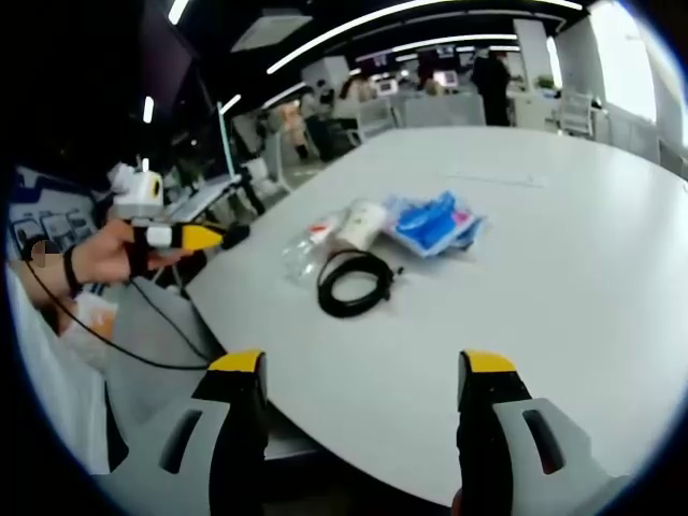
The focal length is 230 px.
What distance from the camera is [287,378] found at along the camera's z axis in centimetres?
23.7

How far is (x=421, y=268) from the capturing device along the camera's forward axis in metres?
0.312

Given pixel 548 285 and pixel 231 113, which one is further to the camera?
pixel 231 113

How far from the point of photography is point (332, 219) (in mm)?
394

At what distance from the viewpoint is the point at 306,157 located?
4258 mm

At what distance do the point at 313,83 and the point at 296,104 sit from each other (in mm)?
601

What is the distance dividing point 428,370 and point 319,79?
182.24 inches

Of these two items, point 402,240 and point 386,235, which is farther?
point 386,235

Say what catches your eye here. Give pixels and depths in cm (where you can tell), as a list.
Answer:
- bag (430, 226): 32.7 cm
- bottle (306, 247)
- cable (355, 286)

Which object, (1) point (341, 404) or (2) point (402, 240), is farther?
(2) point (402, 240)

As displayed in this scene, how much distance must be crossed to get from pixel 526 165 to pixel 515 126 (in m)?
2.574

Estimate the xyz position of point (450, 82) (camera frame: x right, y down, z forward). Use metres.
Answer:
(1.373, -2.424, 2.354)

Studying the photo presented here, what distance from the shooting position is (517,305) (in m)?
0.213

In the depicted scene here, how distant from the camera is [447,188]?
0.456m

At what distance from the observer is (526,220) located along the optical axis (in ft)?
1.007

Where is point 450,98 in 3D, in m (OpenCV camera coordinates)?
(0.490, -0.782, 0.886)

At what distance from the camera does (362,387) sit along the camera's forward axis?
0.207 meters

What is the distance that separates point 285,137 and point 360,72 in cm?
208.0
